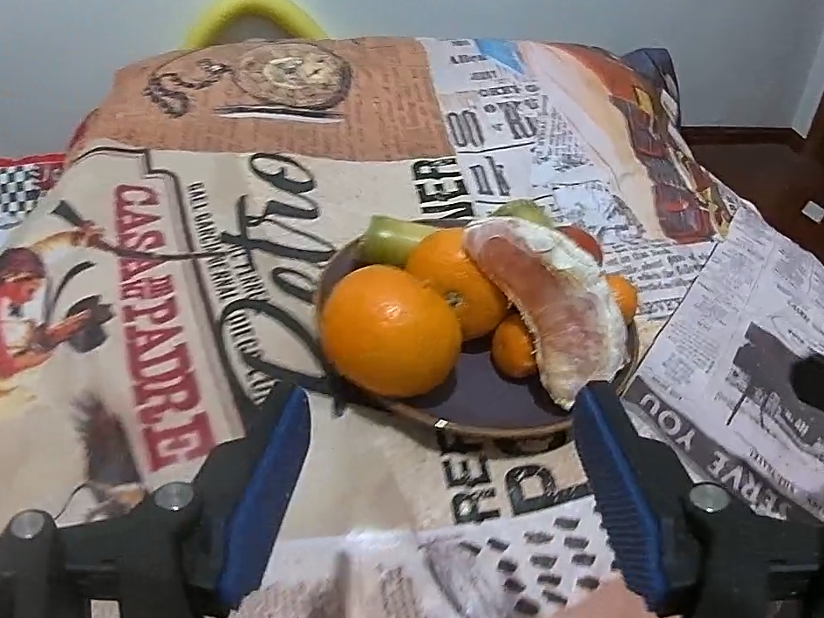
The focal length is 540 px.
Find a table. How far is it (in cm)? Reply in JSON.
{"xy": [8, 390], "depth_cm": 21.9}
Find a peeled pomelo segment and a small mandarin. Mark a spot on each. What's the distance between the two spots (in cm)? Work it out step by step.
Peeled pomelo segment: at (553, 312), depth ≈ 25.9 cm
Small mandarin: at (514, 347), depth ≈ 27.8 cm
Offset in the image plane ≈ 2.6 cm
Depth offset = 27.8 − 25.9 = 1.9 cm
Distance = √(offset in the image plane² + depth offset²) = √(2.6² + 1.9²) = 3.2 cm
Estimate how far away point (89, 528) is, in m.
0.065
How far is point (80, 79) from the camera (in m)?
1.071
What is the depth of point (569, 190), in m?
0.448
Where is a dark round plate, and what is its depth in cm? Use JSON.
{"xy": [487, 412], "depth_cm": 26.3}
